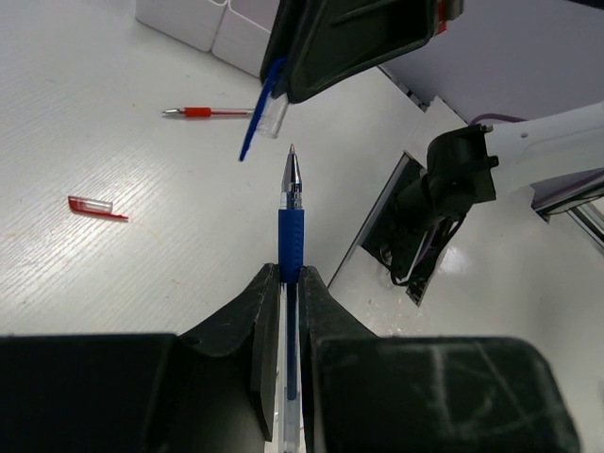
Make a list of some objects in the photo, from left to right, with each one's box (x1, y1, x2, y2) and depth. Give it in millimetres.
1. red pen cap: [68, 195, 128, 220], 321 mm
2. white box: [136, 0, 227, 52], 423 mm
3. red pen: [162, 107, 254, 118], 408 mm
4. white box: [211, 0, 279, 76], 437 mm

